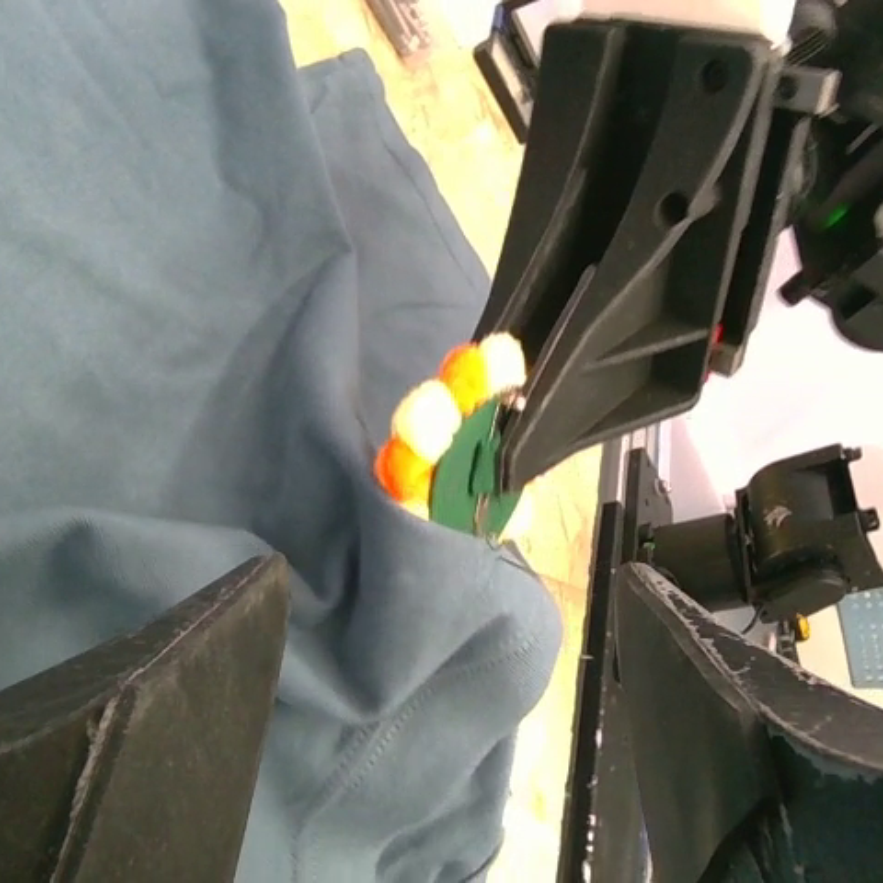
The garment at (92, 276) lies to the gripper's left.
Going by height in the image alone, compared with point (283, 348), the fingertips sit lower.
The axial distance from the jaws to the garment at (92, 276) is 3.2 inches.
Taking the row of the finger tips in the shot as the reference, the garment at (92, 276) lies above it.
